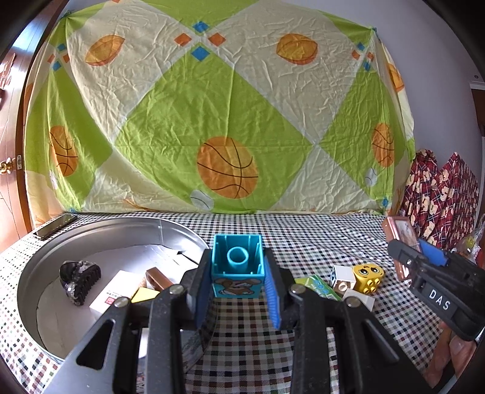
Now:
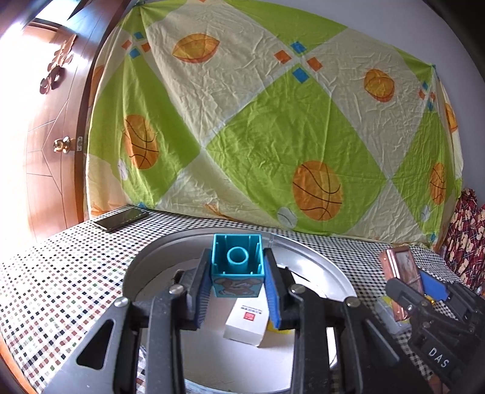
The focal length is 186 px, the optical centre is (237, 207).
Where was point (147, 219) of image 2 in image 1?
[75, 223]
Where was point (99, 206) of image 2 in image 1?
[41, 218]
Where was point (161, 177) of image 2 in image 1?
[82, 180]
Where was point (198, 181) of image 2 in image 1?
[112, 178]
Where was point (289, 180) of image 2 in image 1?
[193, 161]
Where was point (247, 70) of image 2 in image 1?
[146, 60]
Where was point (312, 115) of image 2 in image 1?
[211, 90]
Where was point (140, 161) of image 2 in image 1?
[64, 169]
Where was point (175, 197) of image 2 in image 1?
[97, 197]
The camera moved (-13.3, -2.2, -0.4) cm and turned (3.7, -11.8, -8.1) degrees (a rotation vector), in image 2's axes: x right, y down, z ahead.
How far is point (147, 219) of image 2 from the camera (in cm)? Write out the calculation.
Match in image 1: (75, 223)
Lens distortion: too large to triangulate
Estimated depth ≈ 46.1 cm
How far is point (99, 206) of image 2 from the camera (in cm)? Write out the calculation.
Match in image 1: (41, 218)
Lens distortion: too large to triangulate
Estimated depth ≈ 52.0 cm
